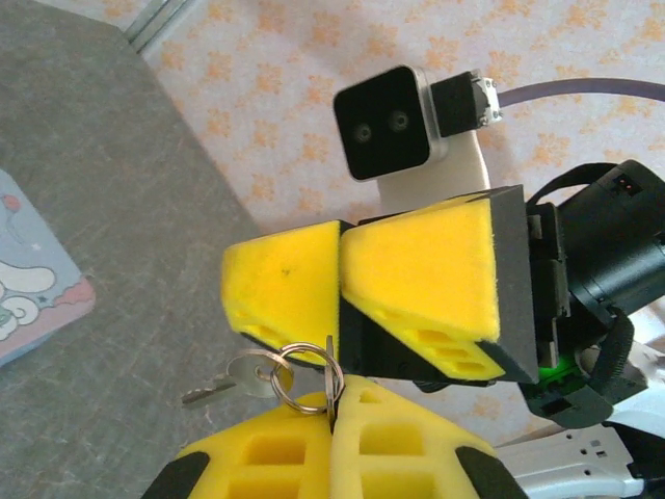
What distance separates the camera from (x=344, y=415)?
0.07 metres

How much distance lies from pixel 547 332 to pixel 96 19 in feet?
2.55

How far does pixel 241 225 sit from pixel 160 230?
182 millimetres

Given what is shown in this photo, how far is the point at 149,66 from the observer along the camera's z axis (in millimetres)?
748

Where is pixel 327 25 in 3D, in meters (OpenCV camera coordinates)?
(0.001, -0.359, 0.647)

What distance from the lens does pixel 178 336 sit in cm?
45.8

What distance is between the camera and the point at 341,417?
0.07 m

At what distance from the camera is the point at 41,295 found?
280mm

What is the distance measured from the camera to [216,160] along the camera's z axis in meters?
0.77

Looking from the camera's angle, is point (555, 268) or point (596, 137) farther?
point (596, 137)

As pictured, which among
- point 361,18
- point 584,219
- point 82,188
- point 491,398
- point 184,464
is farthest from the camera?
point 491,398

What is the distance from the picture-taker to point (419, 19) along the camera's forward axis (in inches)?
23.98

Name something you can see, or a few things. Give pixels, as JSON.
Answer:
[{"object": "spare silver key", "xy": [223, 384]}, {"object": "key ring", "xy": [296, 366]}]

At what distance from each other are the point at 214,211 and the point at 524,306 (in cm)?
59.3

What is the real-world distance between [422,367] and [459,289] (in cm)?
7.4

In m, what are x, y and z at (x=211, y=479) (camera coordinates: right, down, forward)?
(-0.016, 0.032, 0.057)

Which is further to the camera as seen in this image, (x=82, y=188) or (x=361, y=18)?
(x=361, y=18)

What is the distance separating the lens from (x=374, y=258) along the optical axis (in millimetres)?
91
